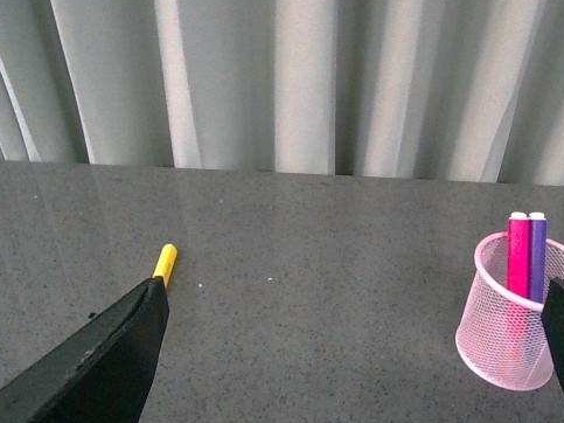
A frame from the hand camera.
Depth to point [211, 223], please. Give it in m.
around 0.559 meters
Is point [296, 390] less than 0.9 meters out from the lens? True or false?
true
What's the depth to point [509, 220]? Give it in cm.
around 36.5 centimeters
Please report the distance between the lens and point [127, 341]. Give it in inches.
around 3.3 inches
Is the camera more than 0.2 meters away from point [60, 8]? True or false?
true
